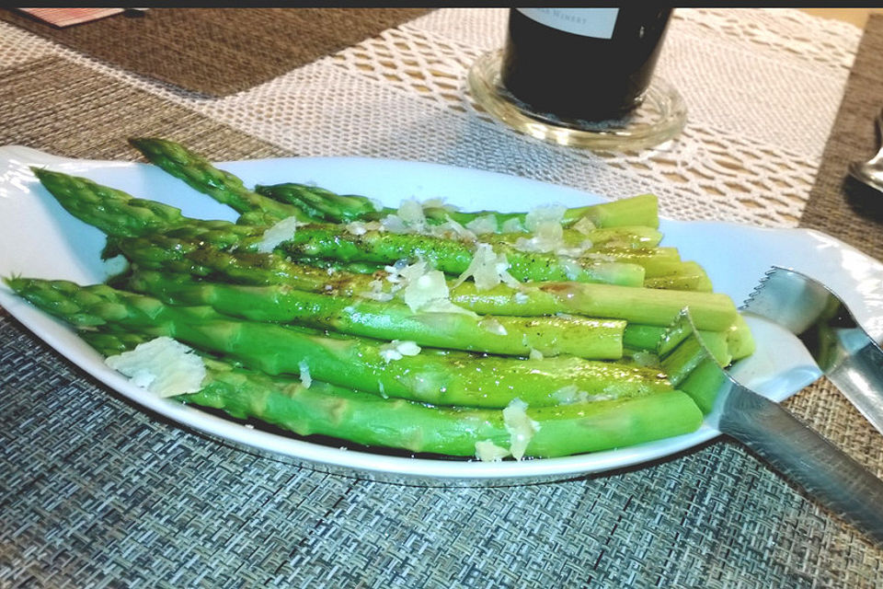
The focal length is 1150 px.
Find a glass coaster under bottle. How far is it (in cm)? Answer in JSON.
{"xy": [590, 92], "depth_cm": 48.4}
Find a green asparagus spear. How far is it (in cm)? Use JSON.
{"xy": [347, 352], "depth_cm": 32.9}
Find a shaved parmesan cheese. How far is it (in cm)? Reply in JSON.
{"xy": [161, 367], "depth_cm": 32.2}
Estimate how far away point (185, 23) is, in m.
0.540
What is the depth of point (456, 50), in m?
0.565
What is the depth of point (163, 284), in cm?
35.0
